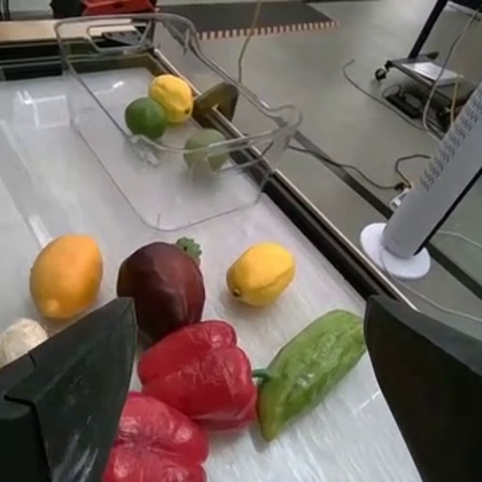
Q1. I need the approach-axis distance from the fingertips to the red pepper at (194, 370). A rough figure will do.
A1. 14 cm

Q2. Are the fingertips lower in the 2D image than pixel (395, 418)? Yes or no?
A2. No

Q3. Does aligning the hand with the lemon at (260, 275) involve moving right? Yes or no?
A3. Yes

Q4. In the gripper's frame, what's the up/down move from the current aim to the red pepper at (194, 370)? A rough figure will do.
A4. Down: 12 cm

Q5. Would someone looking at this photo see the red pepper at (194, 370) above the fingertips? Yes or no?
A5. No

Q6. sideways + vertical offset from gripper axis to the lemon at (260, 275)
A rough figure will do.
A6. Right: 3 cm, down: 10 cm

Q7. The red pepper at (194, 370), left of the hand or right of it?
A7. Left

